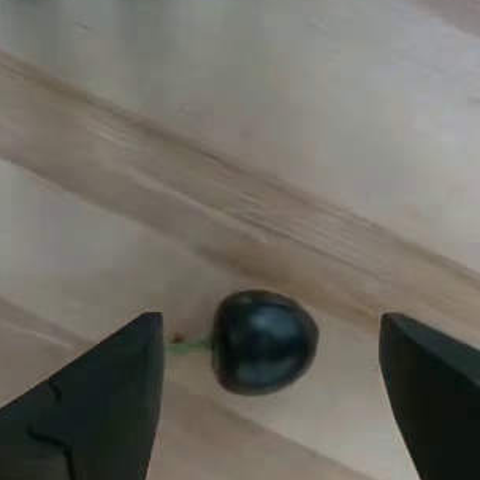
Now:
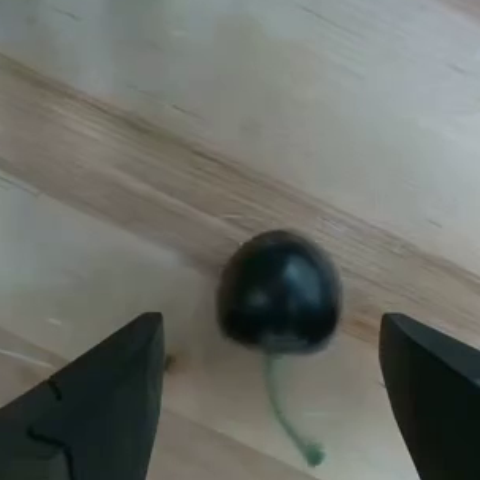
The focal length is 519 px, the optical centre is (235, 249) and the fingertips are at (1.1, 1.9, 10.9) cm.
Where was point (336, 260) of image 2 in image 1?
[330, 251]
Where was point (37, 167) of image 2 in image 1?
[60, 166]
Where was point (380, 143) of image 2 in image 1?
[371, 143]
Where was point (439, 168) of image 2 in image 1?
[425, 166]
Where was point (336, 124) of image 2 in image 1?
[330, 126]
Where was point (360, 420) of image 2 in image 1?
[354, 398]
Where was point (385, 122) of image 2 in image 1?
[376, 124]
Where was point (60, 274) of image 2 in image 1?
[81, 264]
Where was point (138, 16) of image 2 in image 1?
[149, 28]
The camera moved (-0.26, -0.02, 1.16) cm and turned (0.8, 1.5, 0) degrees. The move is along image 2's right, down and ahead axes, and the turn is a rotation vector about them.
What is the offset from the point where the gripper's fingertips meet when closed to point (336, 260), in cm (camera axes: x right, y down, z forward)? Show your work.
Match in image 1: (330, 251)
Lens distortion: small
Corrected for the turn = (330, 251) rotated by (-0.8, -1.5, 0) degrees = (316, 258)
Shift in x = 316 - 336 = -20 px
Pixels from centre = 316 - 235 = 81 px
Depth = (focal length * move right - pixels from centre * move ahead) / shift = (519 * (-0.26) - 81 * 1.16) / (-20) = (-134.94 - 93.96) / (-20) = -228.9 / (-20) = 11.4 cm
Right of the camera = (x - centre x) * depth / focal length = (336 - 235) * 11.4 / 519 = 2.2 cm
Down from the camera = (y - centre y) * depth / focal length = (260 - 249) * 11.4 / 519 = 0.2 cm
From the fingertips = (right, down, depth) - fingertips = (2.2, 0.2, 11.4) - (1.1, 1.9, 10.9) = (1.1, -1.7, 0.5) cm
Is that point where the fingertips would close? maybe
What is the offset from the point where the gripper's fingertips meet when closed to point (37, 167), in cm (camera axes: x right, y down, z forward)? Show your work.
Match in image 1: (60, 166)
Lens distortion: small
Corrected for the turn = (60, 166) rotated by (-0.8, -1.5, 0) degrees = (45, 173)
Shift in x = 45 - 37 = 8 px, too small to triangulate
Depth: about 11.5 cm
Right of the camera = (x - centre x) * depth / focal length = (37 - 235) * 11.5 / 519 = -4.4 cm
Down from the camera = (y - centre y) * depth / focal length = (167 - 249) * 11.5 / 519 = -1.8 cm
From the fingertips = (right, down, depth) - fingertips = (-4.4, -1.8, 11.5) - (1.1, 1.9, 10.9) = (-5.5, -3.7, 0.6) cm
Is that point where the fingertips would close? no
